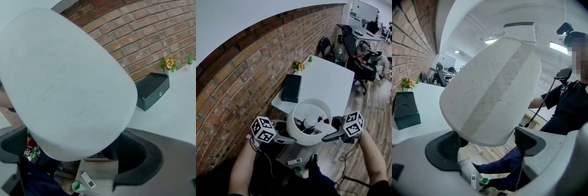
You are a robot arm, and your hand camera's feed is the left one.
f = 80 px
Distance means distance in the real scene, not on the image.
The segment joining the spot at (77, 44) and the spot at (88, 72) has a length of 2.4 cm.
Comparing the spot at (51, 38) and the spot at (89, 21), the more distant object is the spot at (89, 21).
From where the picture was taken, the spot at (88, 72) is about 5.6 cm away.
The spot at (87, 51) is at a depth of 5.4 cm.
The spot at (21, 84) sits 4.4 cm from the camera.
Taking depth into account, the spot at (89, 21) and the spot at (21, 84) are 55.8 cm apart.
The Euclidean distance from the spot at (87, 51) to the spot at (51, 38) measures 3.1 cm.
